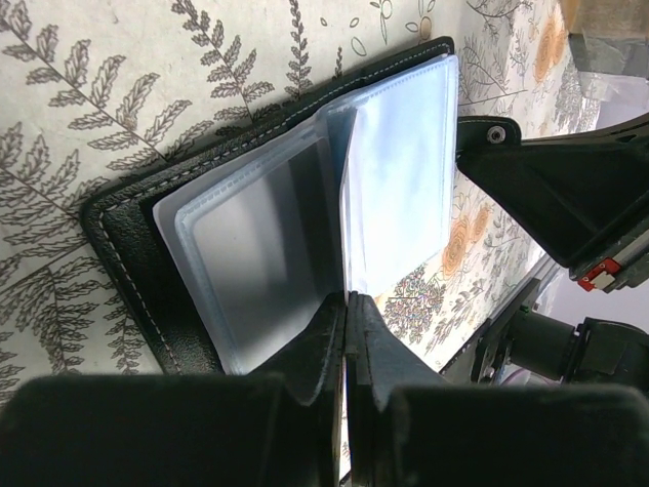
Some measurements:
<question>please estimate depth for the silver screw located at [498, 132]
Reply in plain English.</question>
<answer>Its depth is about 22.4 centimetres.</answer>
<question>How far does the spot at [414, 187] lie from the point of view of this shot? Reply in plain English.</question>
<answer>It's roughly 18.3 centimetres from the lens.</answer>
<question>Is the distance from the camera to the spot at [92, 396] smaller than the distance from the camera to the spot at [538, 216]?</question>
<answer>yep</answer>
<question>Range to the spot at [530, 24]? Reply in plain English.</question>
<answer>Depth: 28.0 centimetres.</answer>
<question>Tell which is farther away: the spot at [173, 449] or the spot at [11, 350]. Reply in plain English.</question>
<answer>The spot at [11, 350] is more distant.</answer>
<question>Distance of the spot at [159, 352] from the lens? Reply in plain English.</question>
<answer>Approximately 11.7 centimetres.</answer>
